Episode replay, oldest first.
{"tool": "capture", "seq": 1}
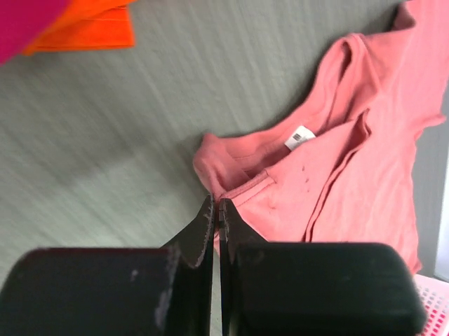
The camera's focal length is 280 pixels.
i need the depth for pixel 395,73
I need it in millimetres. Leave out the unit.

272

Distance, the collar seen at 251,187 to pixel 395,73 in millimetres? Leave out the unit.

197

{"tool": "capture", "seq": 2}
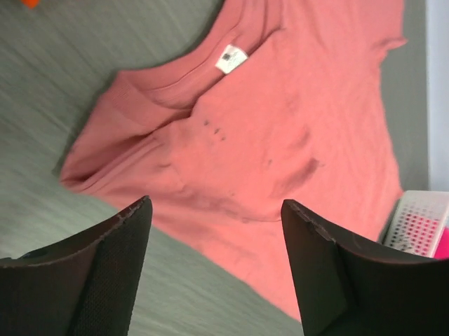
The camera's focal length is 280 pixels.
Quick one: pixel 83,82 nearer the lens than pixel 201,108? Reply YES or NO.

YES.

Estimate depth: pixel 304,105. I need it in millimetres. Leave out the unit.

330

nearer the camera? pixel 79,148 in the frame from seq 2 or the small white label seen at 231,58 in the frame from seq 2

pixel 79,148 in the frame from seq 2

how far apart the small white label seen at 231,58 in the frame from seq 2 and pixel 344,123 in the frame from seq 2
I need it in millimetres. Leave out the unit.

234

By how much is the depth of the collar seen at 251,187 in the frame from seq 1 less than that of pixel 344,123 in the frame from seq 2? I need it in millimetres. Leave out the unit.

199

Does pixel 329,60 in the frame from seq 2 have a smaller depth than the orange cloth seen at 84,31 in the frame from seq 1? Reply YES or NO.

NO.

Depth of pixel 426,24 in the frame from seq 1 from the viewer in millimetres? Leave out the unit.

322

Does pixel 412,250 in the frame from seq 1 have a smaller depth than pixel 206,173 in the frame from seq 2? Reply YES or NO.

NO.

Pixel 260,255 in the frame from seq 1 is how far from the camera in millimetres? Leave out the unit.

34

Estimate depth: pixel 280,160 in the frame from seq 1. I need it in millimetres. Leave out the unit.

222

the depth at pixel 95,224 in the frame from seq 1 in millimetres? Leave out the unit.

166

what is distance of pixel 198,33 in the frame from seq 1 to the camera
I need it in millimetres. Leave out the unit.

169

